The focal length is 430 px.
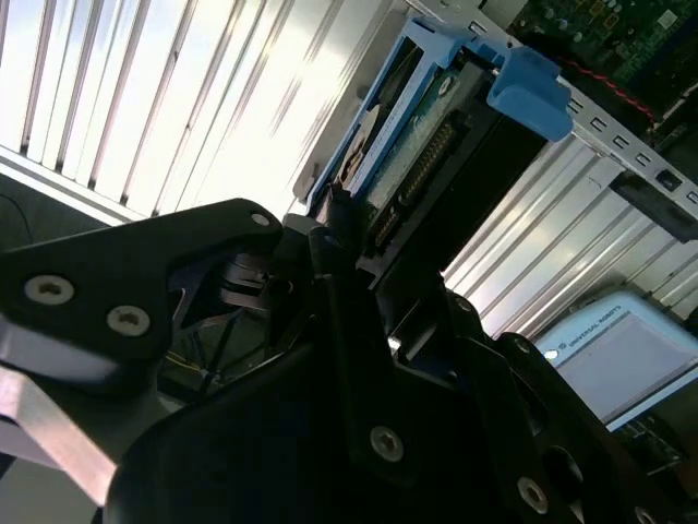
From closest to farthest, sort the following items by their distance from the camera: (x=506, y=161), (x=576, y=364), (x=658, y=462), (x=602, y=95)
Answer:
1. (x=506, y=161)
2. (x=602, y=95)
3. (x=576, y=364)
4. (x=658, y=462)

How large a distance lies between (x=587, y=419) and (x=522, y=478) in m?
0.039

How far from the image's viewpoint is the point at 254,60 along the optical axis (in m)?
0.437

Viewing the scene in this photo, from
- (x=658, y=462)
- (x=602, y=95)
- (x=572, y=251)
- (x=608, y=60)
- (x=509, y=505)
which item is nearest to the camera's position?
(x=509, y=505)

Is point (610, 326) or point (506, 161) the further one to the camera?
point (610, 326)

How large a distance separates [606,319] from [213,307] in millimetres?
572

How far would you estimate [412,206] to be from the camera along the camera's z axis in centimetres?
12.0

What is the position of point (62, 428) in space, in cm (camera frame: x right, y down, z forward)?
(-4.2, 2.5, 6.3)

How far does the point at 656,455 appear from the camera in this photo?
1.898 m

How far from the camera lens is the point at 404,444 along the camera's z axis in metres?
0.067

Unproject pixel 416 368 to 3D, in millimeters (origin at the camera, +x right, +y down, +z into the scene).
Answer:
(19, 30, 120)

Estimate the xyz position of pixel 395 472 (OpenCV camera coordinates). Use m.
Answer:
(0.007, 0.031, 0.062)

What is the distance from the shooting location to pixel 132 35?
429mm

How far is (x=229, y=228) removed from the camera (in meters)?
0.100

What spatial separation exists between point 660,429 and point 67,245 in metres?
2.362

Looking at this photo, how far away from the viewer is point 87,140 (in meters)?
0.490

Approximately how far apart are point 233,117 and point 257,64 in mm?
62

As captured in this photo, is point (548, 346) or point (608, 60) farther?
point (548, 346)

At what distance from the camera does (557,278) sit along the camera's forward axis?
1.830 feet

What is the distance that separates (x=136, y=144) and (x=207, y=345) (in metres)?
1.206

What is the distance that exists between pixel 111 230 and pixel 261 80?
1.338 ft

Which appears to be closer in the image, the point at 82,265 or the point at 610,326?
the point at 82,265

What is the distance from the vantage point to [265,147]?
48.5 centimetres
